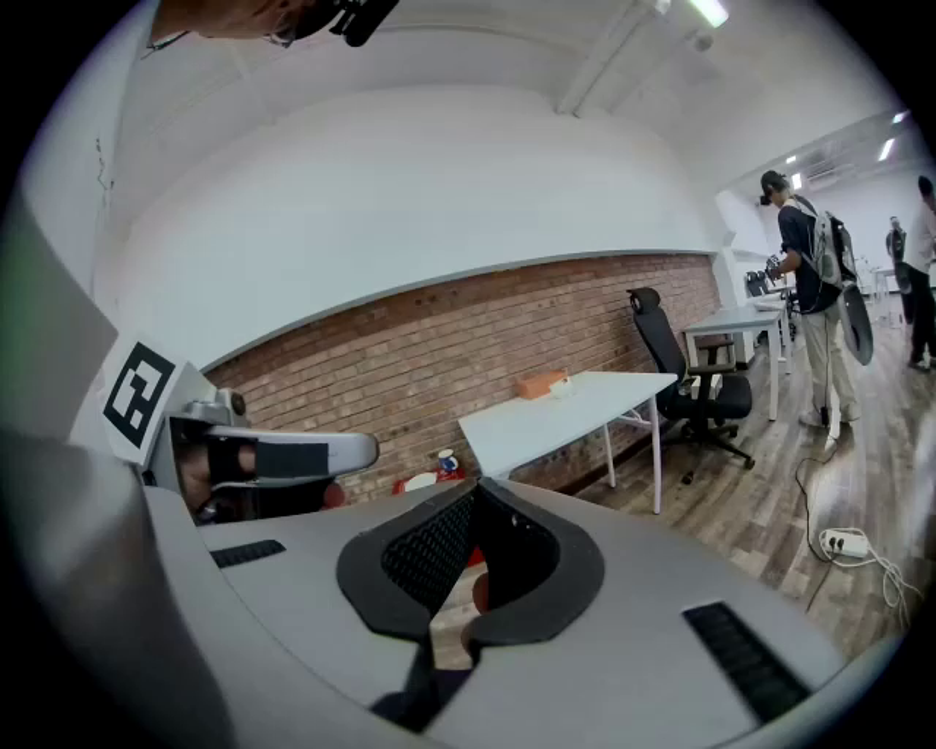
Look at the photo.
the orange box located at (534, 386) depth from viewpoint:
104.3 cm
